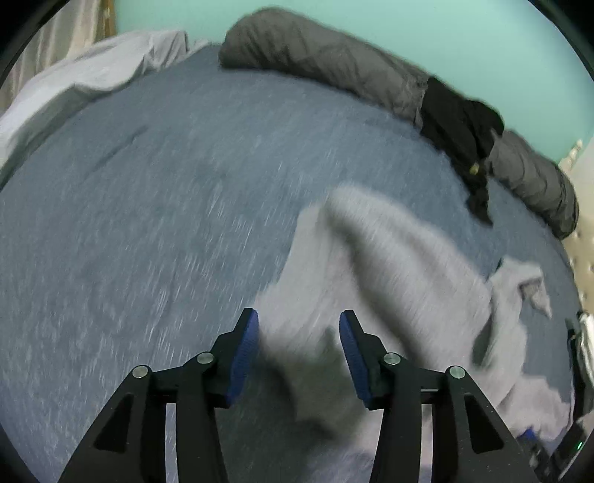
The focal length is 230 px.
How far into the scene is the spot at pixel (476,266), counting from the camera? (in centimeters) Leave out the unit.
Answer: 30.9
How far into the scene is the spot at pixel (388,126), counting from the camera? (in centimeters) Leave out the unit.
Answer: 49.0
How far into the scene is the spot at pixel (288,226), counting from the camera? (in centimeters) Leave out the unit.
Answer: 25.1
How far into the scene is the spot at pixel (131,291), counting from the camera? (in centimeters) Leave out the unit.
Answer: 16.6
